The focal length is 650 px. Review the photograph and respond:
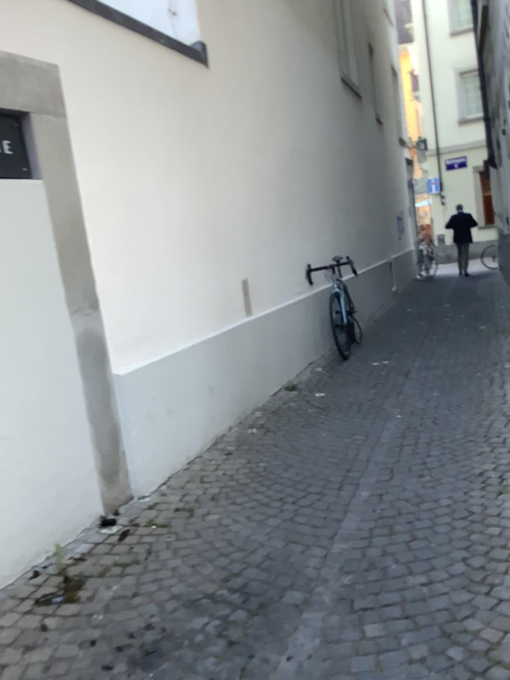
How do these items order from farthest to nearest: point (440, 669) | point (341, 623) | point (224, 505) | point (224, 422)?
point (224, 422)
point (224, 505)
point (341, 623)
point (440, 669)

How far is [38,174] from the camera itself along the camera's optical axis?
2880 millimetres

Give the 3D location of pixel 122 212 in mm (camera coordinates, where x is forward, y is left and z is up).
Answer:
(3461, 704, 679)

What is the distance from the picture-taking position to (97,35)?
334cm

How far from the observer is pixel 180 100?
422 cm

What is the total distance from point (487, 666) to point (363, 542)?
88cm

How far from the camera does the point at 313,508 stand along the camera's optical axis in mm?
3052

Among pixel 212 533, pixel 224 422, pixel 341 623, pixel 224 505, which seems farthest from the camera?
pixel 224 422

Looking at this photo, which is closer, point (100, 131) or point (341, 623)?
point (341, 623)

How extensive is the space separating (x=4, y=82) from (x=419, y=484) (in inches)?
102

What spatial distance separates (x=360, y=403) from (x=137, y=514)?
84.4 inches

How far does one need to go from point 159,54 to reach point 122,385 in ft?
6.90

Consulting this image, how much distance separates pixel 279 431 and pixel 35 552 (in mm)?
1912

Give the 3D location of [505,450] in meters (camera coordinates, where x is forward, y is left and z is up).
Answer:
(3.35, -1.29, -0.56)

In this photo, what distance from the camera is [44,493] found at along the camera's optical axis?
283 centimetres

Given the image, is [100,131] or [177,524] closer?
[177,524]

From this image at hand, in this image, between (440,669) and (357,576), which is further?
(357,576)

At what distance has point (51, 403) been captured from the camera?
2.89 metres

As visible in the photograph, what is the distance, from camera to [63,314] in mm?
2990

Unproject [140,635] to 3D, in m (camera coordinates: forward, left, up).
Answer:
(2.19, 0.37, -0.97)

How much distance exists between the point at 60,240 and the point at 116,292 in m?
0.47

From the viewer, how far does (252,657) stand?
203 centimetres

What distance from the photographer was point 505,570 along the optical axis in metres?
2.23
